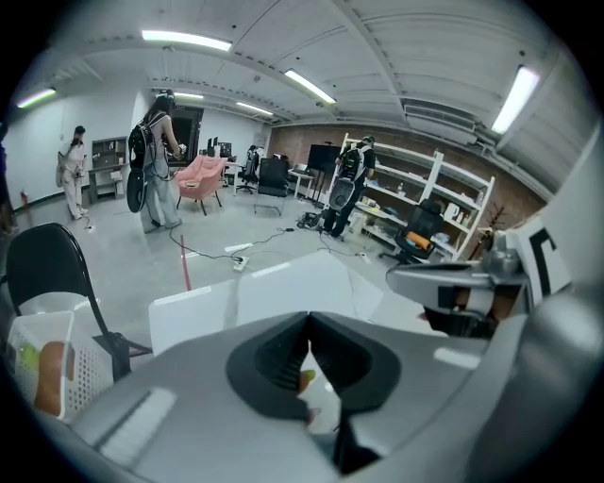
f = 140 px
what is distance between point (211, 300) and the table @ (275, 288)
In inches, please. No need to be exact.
Looks like 10 in.

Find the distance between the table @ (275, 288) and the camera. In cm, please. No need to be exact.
The depth is 60 cm.

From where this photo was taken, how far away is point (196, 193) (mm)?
It's about 1697 mm away.

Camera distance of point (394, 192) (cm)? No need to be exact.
Point (394, 192) sits about 232 cm away.

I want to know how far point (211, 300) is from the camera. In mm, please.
Around 451 mm.

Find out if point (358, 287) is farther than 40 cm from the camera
yep

